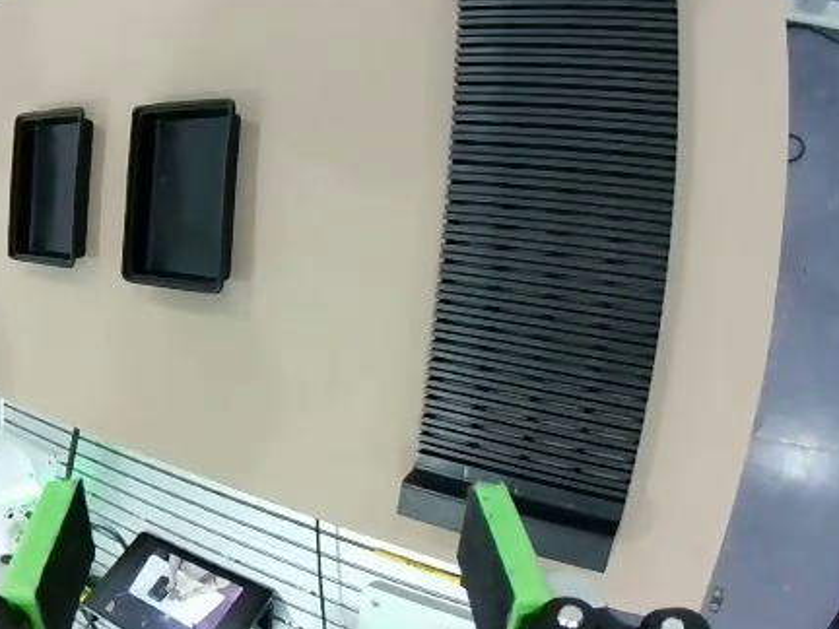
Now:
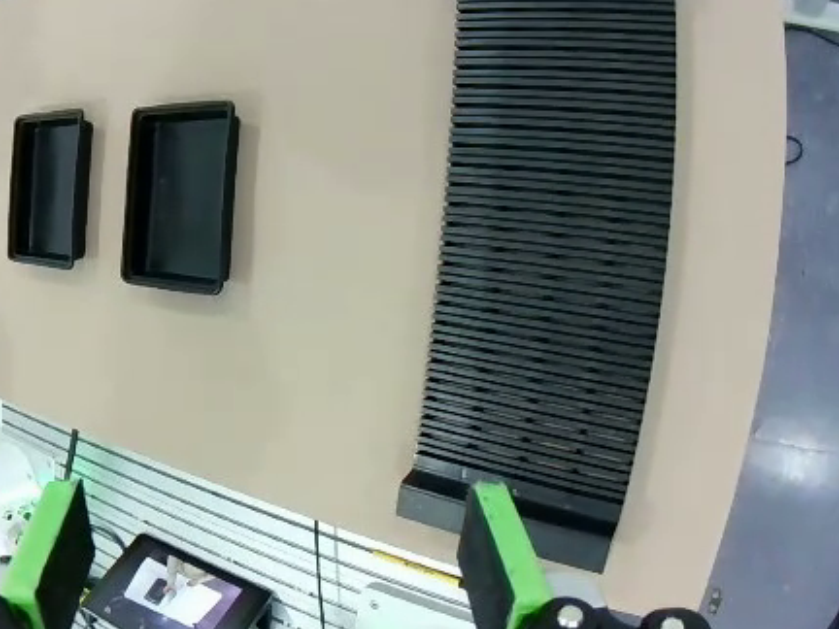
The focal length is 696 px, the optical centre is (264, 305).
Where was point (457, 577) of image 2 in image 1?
[458, 576]
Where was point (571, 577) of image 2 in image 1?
[572, 577]
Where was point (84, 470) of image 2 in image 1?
[86, 469]
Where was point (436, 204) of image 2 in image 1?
[437, 202]
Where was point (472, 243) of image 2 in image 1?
[474, 241]
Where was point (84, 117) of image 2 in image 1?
[84, 115]
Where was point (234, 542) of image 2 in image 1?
[237, 542]
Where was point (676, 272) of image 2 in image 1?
[679, 271]
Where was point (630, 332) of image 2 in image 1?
[631, 331]
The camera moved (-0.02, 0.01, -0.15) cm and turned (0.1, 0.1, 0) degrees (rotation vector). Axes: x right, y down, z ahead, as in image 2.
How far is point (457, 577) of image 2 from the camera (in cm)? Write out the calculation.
Match in image 1: (458, 576)
Lens distortion: too large to triangulate
Estimated depth ~ 70.7 cm
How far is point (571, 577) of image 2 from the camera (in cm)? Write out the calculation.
Match in image 1: (572, 577)
Lens distortion: too large to triangulate
Estimated depth ~ 49.8 cm
